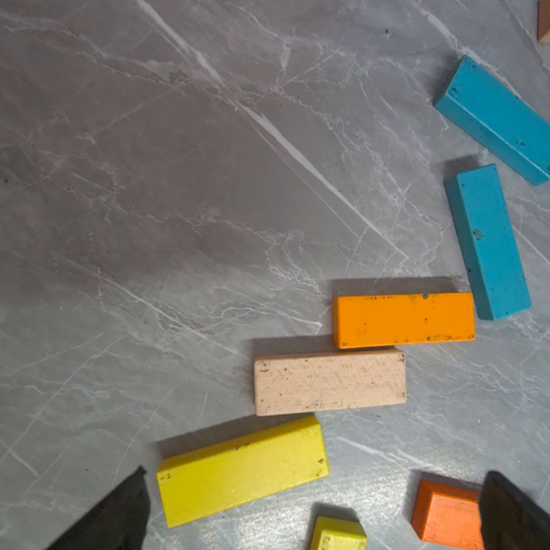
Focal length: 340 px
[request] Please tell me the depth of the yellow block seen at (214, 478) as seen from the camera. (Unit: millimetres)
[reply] I'd estimate 180 millimetres.
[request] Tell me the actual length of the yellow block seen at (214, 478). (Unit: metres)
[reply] My estimate is 0.087 metres.
